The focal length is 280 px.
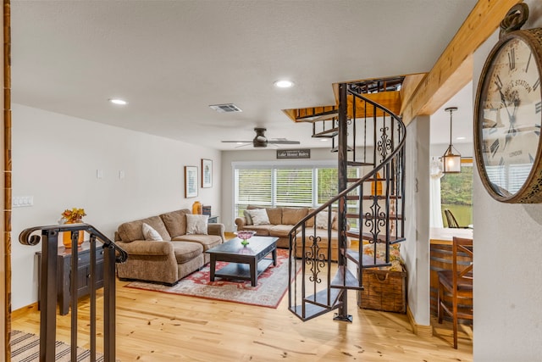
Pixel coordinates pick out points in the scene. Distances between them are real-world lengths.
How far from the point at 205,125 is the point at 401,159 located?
9.25ft

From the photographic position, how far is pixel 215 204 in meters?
7.60

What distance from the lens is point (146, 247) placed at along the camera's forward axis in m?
3.99

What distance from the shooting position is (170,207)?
18.8 feet

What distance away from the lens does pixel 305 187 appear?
7289 millimetres

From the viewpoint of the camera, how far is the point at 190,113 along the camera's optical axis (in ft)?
11.7

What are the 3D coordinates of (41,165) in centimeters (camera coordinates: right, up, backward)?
(-274, 18, -336)

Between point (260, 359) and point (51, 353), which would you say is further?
point (260, 359)

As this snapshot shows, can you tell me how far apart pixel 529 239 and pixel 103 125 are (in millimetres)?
4830

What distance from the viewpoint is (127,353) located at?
8.16ft

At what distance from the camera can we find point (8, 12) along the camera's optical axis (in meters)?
1.31

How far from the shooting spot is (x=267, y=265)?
472cm

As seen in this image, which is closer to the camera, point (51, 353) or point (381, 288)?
point (51, 353)

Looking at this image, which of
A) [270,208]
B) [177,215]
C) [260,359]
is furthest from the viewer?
[270,208]

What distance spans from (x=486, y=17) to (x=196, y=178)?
599 centimetres

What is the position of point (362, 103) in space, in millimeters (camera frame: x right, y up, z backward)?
(1123, 942, -3434)

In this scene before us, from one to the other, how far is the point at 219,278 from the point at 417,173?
312cm

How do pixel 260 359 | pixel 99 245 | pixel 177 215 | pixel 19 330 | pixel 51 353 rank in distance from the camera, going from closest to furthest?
pixel 51 353 < pixel 260 359 < pixel 19 330 < pixel 99 245 < pixel 177 215

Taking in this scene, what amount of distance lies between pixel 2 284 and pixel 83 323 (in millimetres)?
2314

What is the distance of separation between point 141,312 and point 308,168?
199 inches

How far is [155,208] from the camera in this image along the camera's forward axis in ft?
17.4

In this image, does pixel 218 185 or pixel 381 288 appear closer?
pixel 381 288

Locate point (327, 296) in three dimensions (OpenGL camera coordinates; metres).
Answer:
(0.52, -1.07, -2.62)
